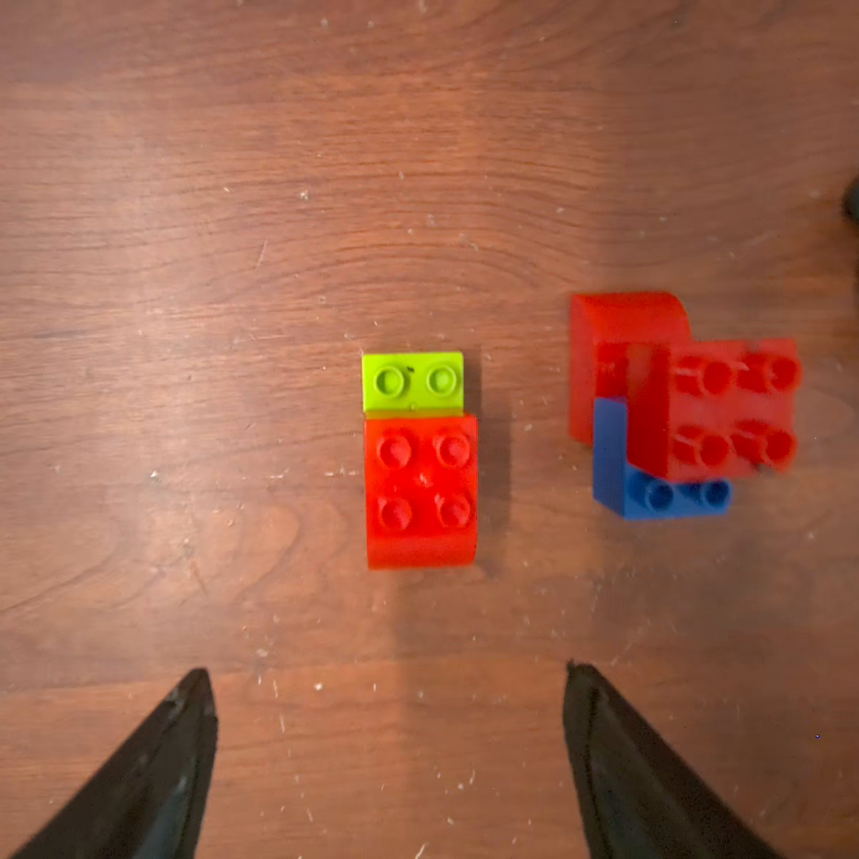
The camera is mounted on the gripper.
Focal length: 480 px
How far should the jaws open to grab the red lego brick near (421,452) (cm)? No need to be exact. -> 3cm.
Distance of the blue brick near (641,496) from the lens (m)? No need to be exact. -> 0.14m.
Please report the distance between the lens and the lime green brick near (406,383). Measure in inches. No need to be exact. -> 6in.
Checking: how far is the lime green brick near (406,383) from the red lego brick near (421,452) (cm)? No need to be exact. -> 2cm.
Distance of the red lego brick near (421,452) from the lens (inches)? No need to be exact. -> 5in.
